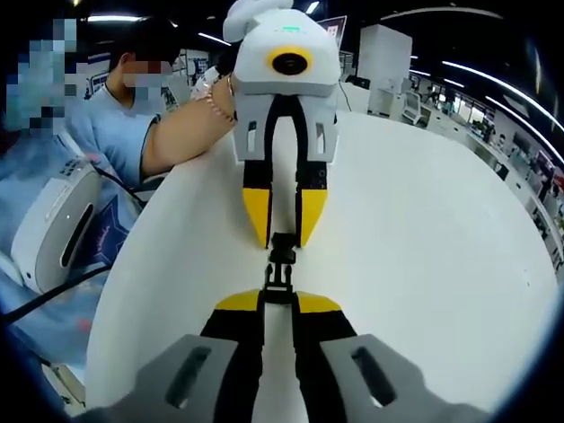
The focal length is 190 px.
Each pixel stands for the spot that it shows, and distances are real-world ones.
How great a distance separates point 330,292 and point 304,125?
12.5 centimetres

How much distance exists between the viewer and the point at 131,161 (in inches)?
8.90

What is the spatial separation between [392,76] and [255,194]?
13.533 feet

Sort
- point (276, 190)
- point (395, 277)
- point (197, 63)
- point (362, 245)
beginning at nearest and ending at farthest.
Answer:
point (395, 277), point (362, 245), point (276, 190), point (197, 63)

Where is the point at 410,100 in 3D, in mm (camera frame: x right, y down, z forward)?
(2092, -1795, 2131)

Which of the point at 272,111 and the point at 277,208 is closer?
the point at 272,111

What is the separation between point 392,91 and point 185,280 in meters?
4.149

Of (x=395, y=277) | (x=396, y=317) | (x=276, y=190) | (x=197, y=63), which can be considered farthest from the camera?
(x=197, y=63)

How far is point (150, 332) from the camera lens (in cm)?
9.2

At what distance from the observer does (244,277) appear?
0.447ft

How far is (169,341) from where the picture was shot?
0.091m

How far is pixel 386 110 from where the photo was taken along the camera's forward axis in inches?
120.34

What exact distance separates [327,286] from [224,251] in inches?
3.46

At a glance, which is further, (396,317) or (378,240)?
(378,240)

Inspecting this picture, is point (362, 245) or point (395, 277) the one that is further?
point (362, 245)

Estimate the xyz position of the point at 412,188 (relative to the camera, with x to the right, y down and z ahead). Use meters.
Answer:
(0.197, -0.035, 0.235)

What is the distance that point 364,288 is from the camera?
0.425ft

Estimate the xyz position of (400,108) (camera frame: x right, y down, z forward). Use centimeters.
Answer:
(206.4, -179.3, 246.1)

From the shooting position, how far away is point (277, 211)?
19.0 cm

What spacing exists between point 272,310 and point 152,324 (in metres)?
0.094

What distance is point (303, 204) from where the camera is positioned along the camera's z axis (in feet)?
0.446

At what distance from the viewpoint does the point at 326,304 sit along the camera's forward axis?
8.9cm

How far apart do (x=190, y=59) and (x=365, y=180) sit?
13.993 feet
